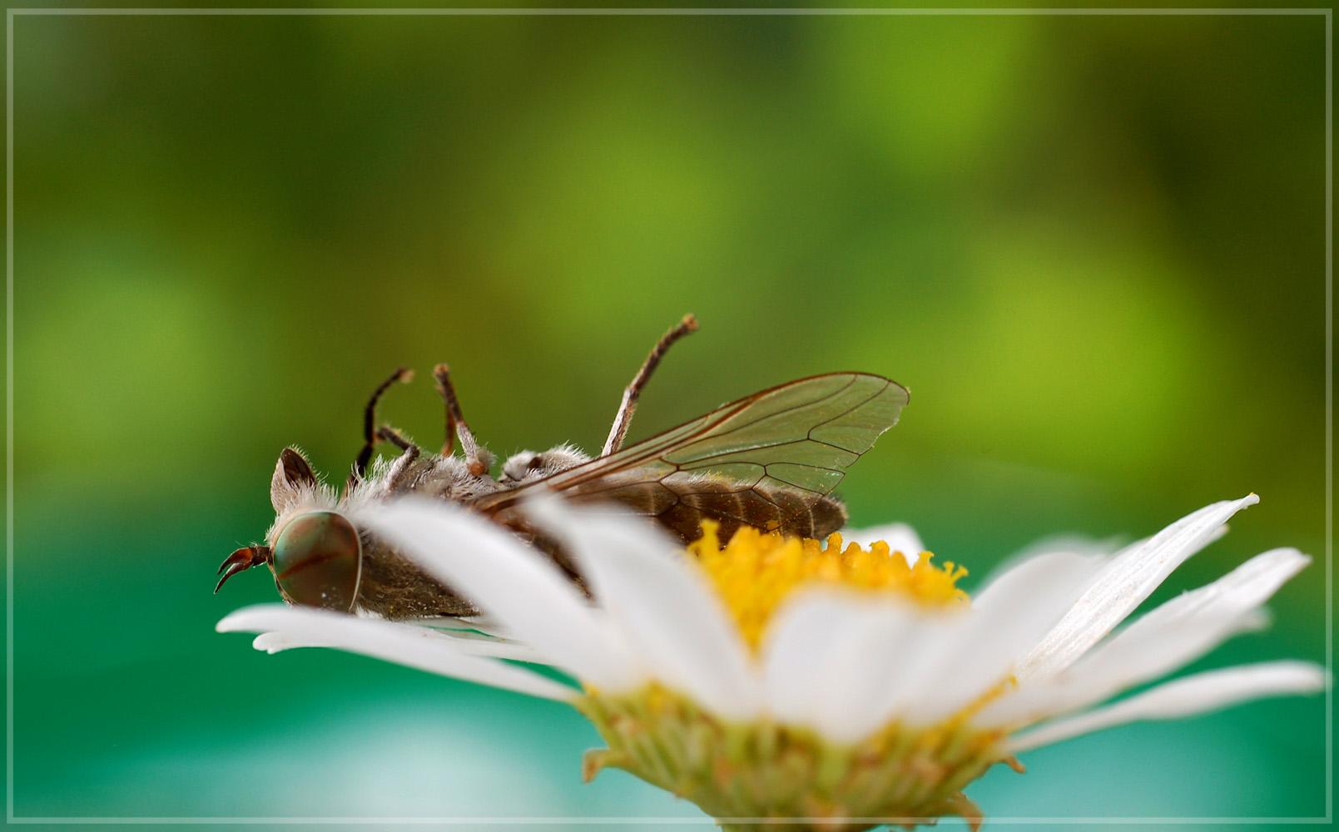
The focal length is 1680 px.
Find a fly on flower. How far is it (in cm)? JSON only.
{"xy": [643, 477], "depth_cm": 4.9}
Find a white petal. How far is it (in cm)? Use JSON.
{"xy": [389, 646], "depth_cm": 4.3}
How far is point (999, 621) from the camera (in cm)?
3.8
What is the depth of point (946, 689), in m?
0.039
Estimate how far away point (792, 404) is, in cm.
5.0
